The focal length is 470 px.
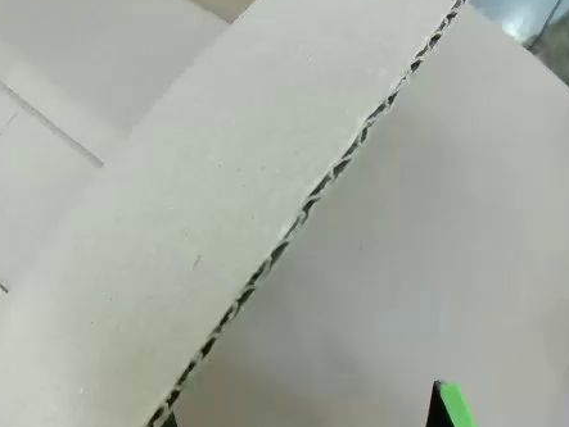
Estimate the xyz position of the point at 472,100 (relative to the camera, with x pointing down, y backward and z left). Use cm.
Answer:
(-8.1, -30.2, -13.0)

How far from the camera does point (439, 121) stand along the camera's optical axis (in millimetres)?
293

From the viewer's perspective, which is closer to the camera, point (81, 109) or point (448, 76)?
point (81, 109)

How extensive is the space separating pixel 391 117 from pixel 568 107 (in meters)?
0.160

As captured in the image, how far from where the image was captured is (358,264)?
26.2 centimetres

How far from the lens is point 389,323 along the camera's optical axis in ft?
0.837

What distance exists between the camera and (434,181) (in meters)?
0.281

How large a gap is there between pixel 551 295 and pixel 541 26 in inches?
66.00

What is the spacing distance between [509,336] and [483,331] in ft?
0.066

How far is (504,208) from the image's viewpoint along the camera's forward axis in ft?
0.930

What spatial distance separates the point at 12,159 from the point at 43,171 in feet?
0.080

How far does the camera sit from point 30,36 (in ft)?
0.903

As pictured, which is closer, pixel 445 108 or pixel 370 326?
pixel 370 326

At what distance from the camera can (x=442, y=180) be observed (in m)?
0.282

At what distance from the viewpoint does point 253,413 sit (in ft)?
0.765

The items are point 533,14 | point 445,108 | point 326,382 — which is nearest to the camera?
point 326,382

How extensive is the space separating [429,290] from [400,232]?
0.038 metres

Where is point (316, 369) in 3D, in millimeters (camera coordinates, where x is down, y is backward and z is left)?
(85, -243, -18)

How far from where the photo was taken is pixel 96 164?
10.17 inches

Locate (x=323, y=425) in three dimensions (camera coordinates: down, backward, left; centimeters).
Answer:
(11.5, -23.6, -2.2)

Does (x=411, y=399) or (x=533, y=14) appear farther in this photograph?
(x=533, y=14)

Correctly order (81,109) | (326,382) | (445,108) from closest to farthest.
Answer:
(326,382) → (81,109) → (445,108)

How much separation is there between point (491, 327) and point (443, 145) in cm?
12.0
